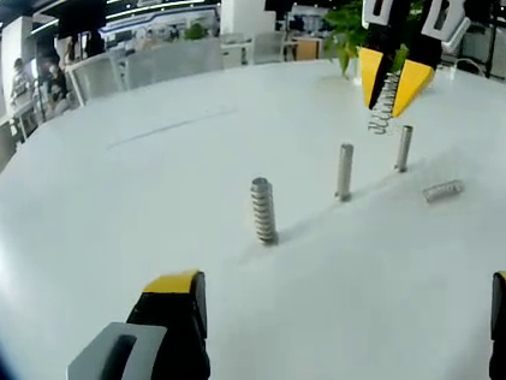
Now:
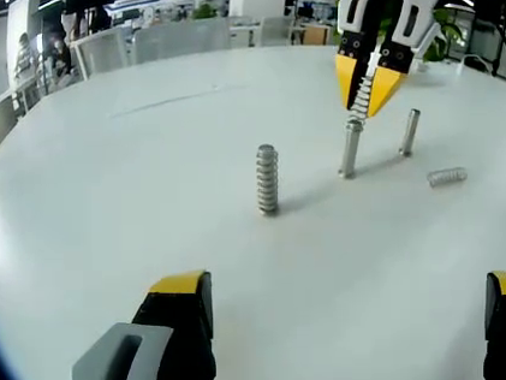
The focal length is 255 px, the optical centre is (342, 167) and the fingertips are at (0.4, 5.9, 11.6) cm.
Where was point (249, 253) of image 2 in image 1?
[249, 282]
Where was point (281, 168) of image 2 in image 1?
[275, 198]
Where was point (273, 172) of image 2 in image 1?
[268, 203]
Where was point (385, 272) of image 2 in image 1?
[383, 292]
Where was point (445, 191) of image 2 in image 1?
[442, 205]
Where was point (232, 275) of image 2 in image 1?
[234, 304]
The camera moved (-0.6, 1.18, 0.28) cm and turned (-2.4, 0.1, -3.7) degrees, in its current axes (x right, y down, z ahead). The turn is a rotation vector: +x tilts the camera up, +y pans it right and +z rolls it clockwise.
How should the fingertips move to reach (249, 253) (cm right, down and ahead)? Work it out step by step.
In image 1: (249, 282)
Lens distortion: too large to triangulate
Depth by eye ≈ 16.4 cm
Right of the camera ≈ -6.6 cm
Down from the camera ≈ 6.1 cm
Offset = (right, down, depth) - fingertips = (-6.6, 6.1, 16.4) - (0.4, 5.9, 11.6) = (-7.0, 0.2, 4.8) cm
Would the fingertips close on that exact spot? no
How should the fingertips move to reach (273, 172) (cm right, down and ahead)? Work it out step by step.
In image 1: (268, 203)
Lens distortion: too large to triangulate
Depth by eye ≈ 17.7 cm
Right of the camera = (x - centre x) × depth / focal length = (273 - 342) × 17.7 / 255 = -4.8 cm
Down from the camera = (y - centre y) × depth / focal length = (172 - 167) × 17.7 / 255 = 0.3 cm
Offset = (right, down, depth) - fingertips = (-4.8, 0.3, 17.7) - (0.4, 5.9, 11.6) = (-5.2, -5.6, 6.1) cm
Would the fingertips close on that exact spot? no
